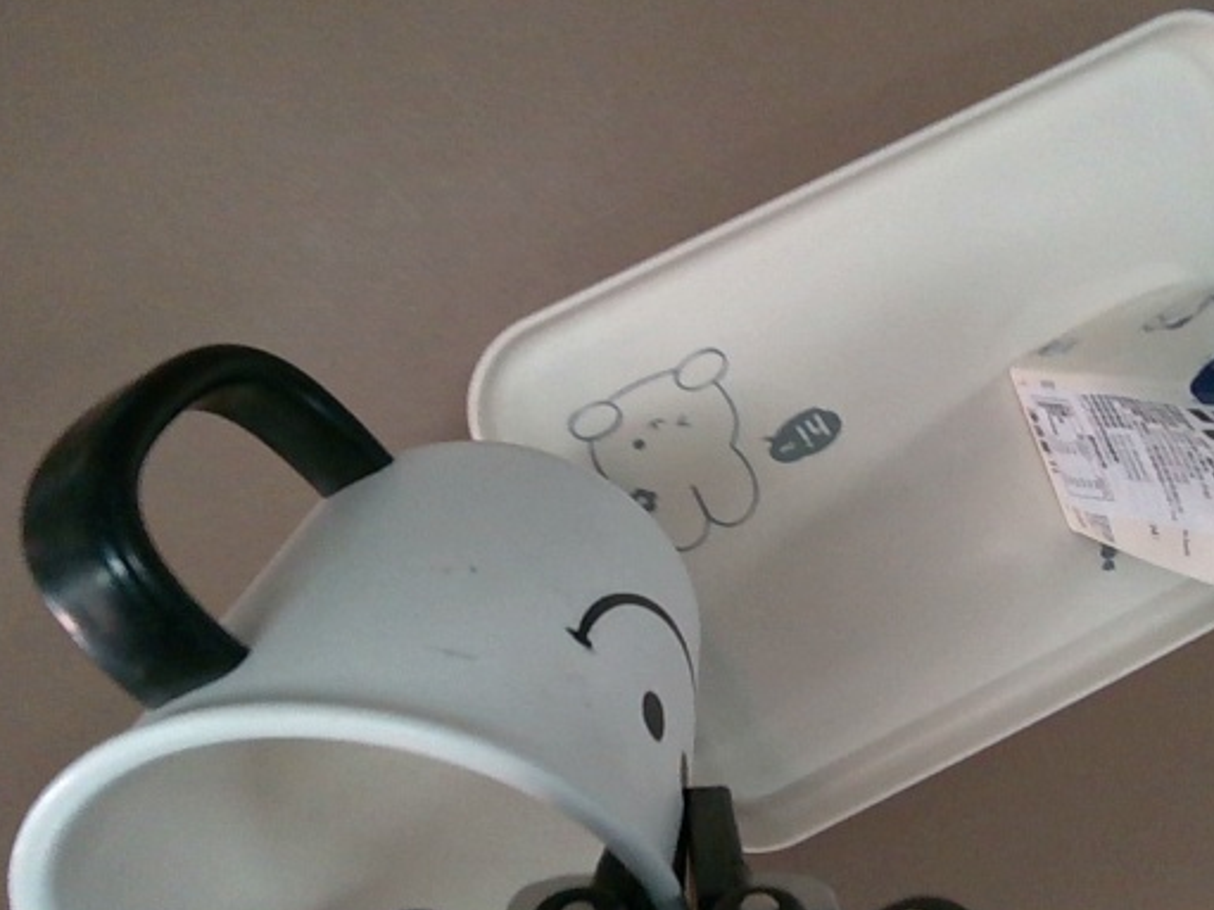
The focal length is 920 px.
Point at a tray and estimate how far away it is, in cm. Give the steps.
Location: (789, 383)
Edges: (833, 174), (1083, 695)
Apparent size = sqrt((1083 - 833)**2 + (695 - 174)**2) = 578 px
Real size ~ 22.1 cm
Distance from the camera = focal length * real size / apparent size = 920 * 22.1 / 578 = 35.2 cm
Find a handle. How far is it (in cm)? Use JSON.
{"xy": [103, 576], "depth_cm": 10.8}
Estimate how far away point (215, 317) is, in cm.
30.2
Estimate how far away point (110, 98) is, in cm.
28.6
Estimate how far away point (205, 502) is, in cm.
31.3
